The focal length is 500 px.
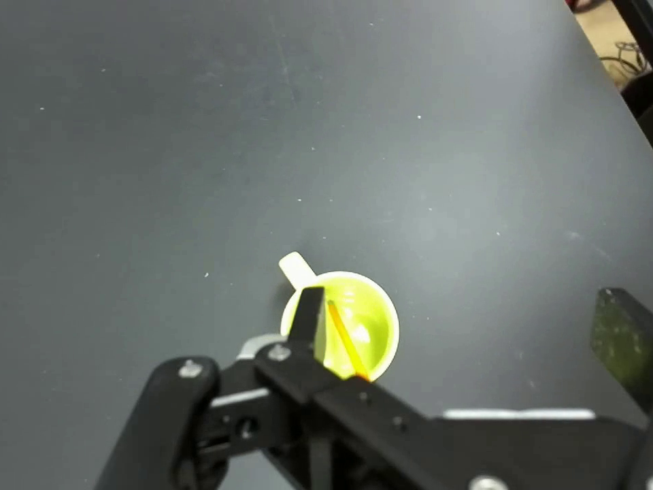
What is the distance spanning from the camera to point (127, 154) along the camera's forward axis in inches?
20.46

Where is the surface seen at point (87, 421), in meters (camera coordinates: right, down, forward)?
(-0.208, 0.155, 0.457)

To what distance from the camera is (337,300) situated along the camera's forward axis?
415 millimetres

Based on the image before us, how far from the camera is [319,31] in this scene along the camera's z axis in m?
0.541

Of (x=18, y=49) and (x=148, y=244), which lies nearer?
(x=148, y=244)

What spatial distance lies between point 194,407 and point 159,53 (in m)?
0.527

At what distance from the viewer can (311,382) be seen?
0.338 feet

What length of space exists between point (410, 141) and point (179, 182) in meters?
0.234

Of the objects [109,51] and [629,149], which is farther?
[109,51]

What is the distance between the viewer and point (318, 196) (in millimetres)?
496

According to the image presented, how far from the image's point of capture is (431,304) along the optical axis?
460 mm

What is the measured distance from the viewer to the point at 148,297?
1.581ft

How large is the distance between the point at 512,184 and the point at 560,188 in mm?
47

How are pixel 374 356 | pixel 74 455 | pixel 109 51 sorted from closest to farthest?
pixel 374 356 → pixel 74 455 → pixel 109 51

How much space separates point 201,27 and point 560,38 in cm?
38.5

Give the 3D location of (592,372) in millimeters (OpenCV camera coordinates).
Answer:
(239, 115, 431)

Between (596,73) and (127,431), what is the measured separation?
0.563 metres

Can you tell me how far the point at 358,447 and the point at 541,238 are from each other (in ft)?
1.425

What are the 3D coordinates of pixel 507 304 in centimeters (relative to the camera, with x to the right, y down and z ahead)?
(17.0, 5.6, 45.4)

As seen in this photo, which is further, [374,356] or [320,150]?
[320,150]

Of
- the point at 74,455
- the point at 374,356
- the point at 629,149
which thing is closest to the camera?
the point at 374,356

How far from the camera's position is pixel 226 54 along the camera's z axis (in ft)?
1.774

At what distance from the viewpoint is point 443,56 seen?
1.718ft
